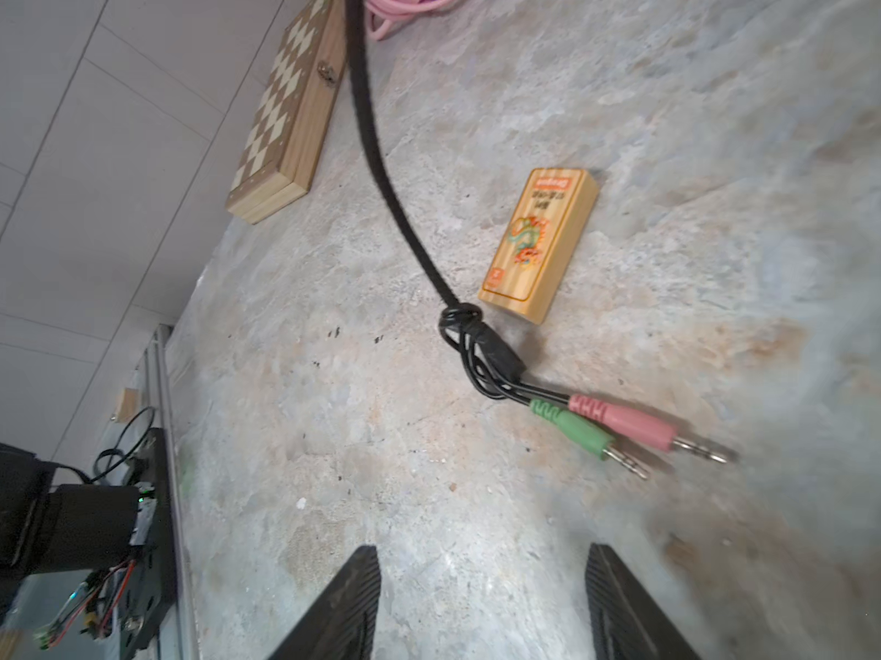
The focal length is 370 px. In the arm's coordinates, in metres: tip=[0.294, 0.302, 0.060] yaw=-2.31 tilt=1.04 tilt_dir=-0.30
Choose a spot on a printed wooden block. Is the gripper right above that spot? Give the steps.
Printed wooden block: at (538, 246)
Going straight down, the gripper lands at: (552, 558)
Gap right in the picture ≈ 0.013 m, ignoring height (the point only appears left of the landing spot because of the viewpoint)
Gap up in the picture ≈ 0.106 m
Picture right, in the arm's axes = (cos(yaw), sin(yaw)) = (cos(-2.31), sin(-2.31)) = (-0.674, -0.739)
Picture up, in the arm's axes = (-sin(yaw), cos(yaw)) = (0.739, -0.674)
Move = gap right × picture right + gap up × picture up = 0.013 × (-0.674, -0.739) + 0.106 × (0.739, -0.674) = (0.070, -0.081) m
Target = tip + move = (0.294, 0.302) + (0.070, -0.081) = (0.364, 0.221) m
Length of the move = √(0.070² + (-0.081)²) = 0.107 m
Lined up (within 0.02 m)? 0.107 ≥ 0.02, so no
